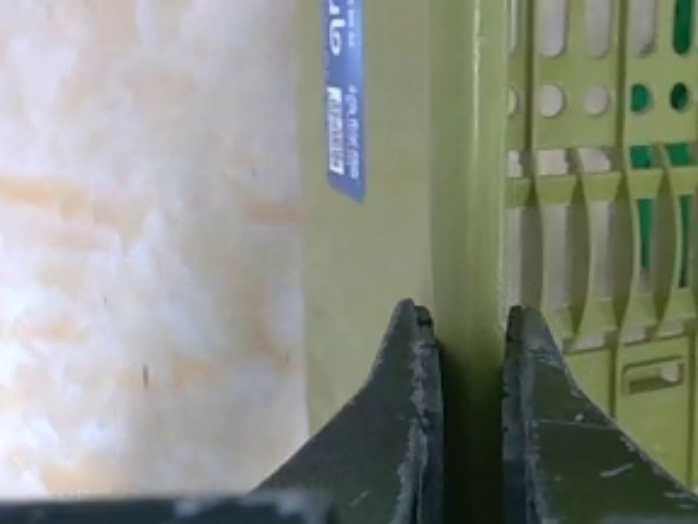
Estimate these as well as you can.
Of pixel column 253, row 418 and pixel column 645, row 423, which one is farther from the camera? Pixel column 253, row 418.
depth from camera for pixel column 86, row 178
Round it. ~0.40 m.
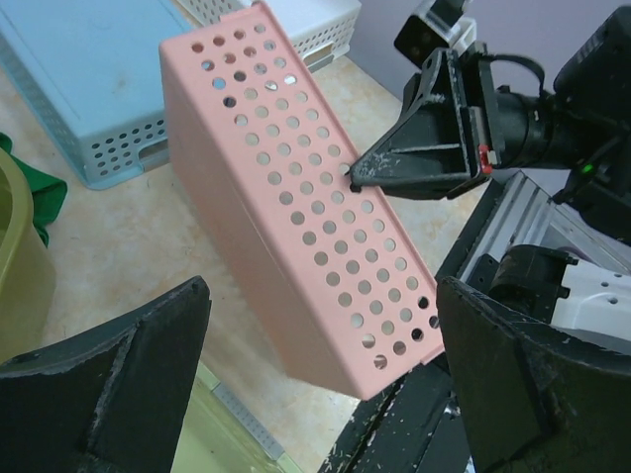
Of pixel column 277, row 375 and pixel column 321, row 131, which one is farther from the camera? Pixel column 277, row 375.
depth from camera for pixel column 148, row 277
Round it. ~0.43 m.
